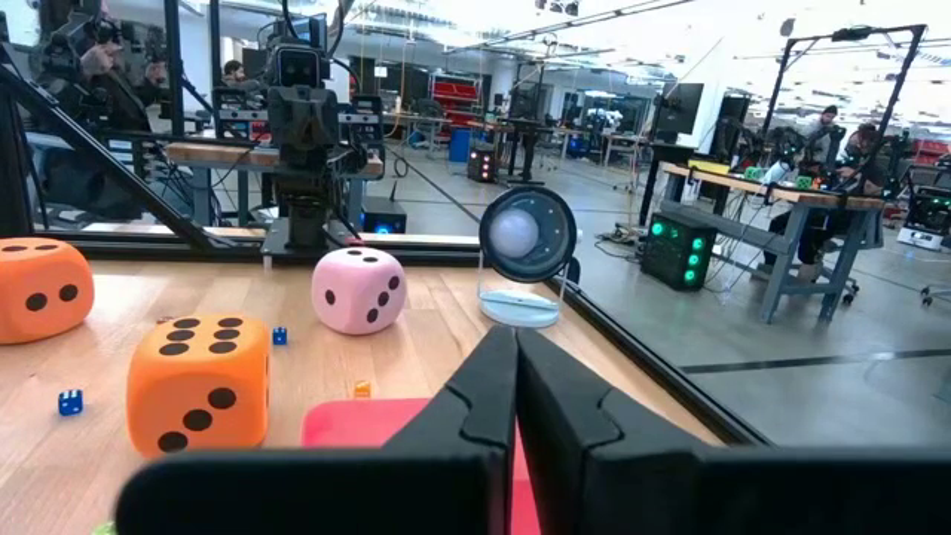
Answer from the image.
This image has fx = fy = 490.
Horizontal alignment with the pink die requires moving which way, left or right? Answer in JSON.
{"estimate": "left"}

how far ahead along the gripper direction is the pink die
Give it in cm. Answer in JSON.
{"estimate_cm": 37.7}

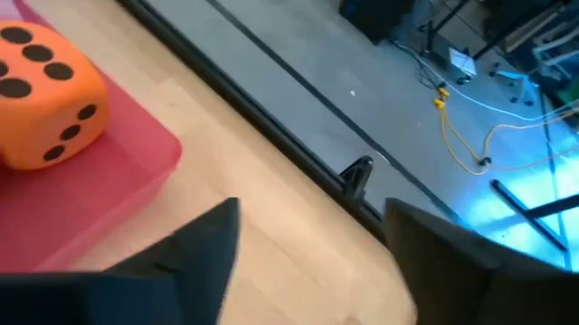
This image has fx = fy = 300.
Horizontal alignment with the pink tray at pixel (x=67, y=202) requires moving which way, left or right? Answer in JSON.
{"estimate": "left"}

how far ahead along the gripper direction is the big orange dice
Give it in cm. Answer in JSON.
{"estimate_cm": 10.2}

